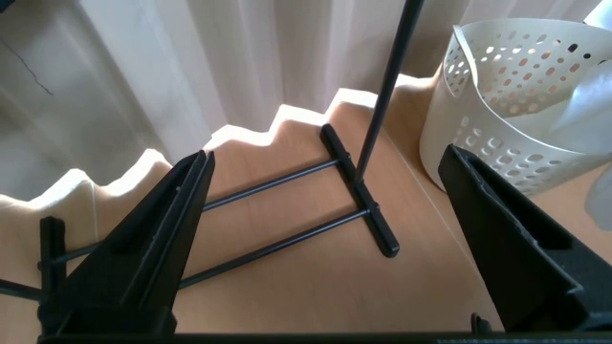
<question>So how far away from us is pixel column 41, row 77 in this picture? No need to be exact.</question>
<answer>543 millimetres</answer>
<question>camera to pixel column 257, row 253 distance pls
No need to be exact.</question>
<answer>741 millimetres</answer>
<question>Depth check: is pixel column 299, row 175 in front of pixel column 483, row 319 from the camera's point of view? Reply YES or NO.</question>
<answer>NO</answer>
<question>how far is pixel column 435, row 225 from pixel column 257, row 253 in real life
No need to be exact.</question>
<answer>447 millimetres</answer>
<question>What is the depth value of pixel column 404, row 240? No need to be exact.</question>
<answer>768 millimetres</answer>
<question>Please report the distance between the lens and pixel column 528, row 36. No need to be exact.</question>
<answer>743 millimetres</answer>
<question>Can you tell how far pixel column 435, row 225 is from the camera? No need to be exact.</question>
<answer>788 millimetres</answer>
